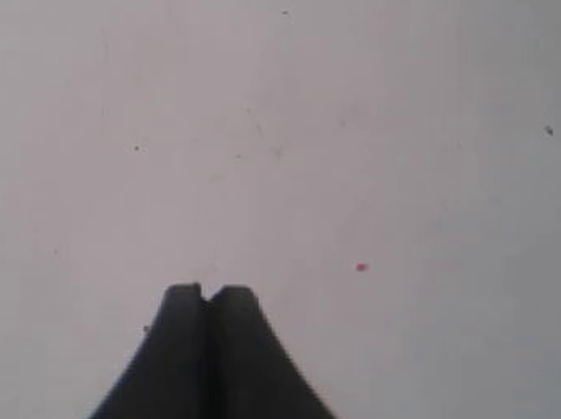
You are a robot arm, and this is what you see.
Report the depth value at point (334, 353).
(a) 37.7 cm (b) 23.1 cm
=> a
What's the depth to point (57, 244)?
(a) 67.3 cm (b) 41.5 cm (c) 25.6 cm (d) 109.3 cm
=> b
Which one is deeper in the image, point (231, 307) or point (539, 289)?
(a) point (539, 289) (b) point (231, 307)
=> a
